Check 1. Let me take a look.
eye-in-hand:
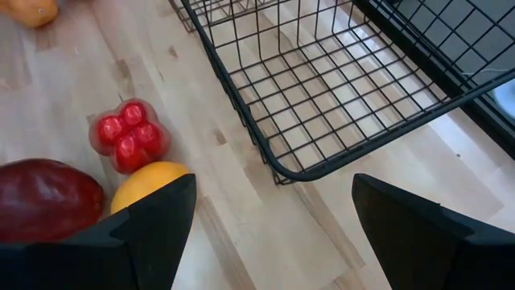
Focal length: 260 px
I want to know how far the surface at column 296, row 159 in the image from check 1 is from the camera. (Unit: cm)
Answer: Judging by eye, the surface at column 296, row 159 in the image from check 1 is 28.8 centimetres from the camera.
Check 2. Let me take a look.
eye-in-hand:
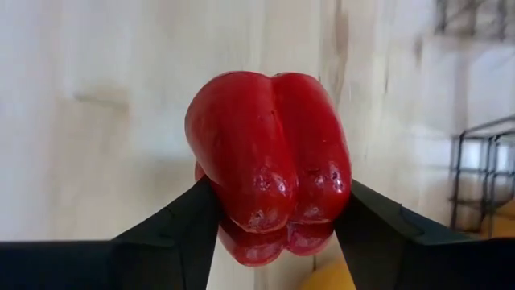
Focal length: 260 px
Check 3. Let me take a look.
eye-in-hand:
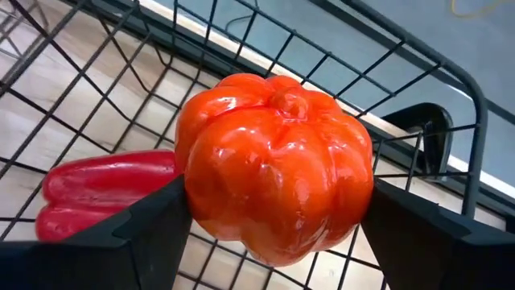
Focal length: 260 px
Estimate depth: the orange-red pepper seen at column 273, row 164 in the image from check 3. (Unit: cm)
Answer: The estimated depth of the orange-red pepper seen at column 273, row 164 in the image from check 3 from the camera is 7.9 centimetres.
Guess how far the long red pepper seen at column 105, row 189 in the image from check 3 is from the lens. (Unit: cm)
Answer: The long red pepper seen at column 105, row 189 in the image from check 3 appears at a camera distance of 13.4 centimetres.
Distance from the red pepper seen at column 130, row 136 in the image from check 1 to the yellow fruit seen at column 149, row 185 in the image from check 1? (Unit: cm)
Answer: Going straight from the yellow fruit seen at column 149, row 185 in the image from check 1 to the red pepper seen at column 130, row 136 in the image from check 1 covers 4.4 centimetres.
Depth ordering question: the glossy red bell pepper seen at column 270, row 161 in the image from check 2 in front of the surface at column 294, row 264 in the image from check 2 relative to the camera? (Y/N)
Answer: Y.
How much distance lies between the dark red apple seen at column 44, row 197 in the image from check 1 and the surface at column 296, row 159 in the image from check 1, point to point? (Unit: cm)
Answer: distance from the dark red apple seen at column 44, row 197 in the image from check 1 to the surface at column 296, row 159 in the image from check 1 is roughly 23.0 centimetres
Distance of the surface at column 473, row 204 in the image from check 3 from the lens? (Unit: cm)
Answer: In camera coordinates, the surface at column 473, row 204 in the image from check 3 has a depth of 12.2 centimetres.
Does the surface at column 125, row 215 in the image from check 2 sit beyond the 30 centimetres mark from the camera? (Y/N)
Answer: N.
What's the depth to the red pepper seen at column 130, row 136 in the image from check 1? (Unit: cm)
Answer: Measured from the camera, the red pepper seen at column 130, row 136 in the image from check 1 is 22.2 centimetres away.
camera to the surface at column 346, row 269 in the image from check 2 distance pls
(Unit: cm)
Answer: Relative to the camera, the surface at column 346, row 269 in the image from check 2 sits at a depth of 17.4 centimetres.
